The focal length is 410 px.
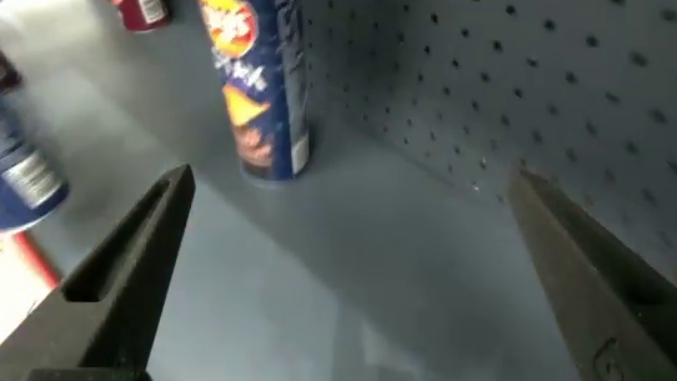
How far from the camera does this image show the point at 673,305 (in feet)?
0.26

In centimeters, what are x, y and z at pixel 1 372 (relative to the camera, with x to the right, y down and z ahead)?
(-5.2, 2.8, 6.1)

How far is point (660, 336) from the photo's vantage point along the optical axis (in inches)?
2.79

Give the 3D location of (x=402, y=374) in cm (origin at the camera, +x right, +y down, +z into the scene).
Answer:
(4.6, 13.3, 29.7)

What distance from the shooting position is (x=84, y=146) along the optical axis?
0.43 meters

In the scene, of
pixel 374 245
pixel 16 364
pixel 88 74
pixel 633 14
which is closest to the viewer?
pixel 16 364

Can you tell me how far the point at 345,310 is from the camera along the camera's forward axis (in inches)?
12.78

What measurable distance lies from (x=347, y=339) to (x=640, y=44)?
0.905 feet

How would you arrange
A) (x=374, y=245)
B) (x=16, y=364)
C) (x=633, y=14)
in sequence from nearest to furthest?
1. (x=16, y=364)
2. (x=633, y=14)
3. (x=374, y=245)

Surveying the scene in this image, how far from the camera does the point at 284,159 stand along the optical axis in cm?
36.9

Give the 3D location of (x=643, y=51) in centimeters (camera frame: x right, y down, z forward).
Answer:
(18.8, -8.6, 25.9)

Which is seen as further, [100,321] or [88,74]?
[88,74]

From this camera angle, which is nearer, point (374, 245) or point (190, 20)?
point (374, 245)

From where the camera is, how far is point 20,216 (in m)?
0.28

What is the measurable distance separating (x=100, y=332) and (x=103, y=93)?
0.50 metres

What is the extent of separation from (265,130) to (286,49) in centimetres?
7.3

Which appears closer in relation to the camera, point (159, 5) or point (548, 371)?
point (548, 371)

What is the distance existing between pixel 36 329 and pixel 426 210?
34.5 centimetres

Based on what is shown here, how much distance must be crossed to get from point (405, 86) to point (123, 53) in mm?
378

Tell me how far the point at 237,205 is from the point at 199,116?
13.4cm

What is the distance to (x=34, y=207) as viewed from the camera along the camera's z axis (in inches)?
11.20

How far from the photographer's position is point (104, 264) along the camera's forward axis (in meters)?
0.08

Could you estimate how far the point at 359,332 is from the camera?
1.030ft
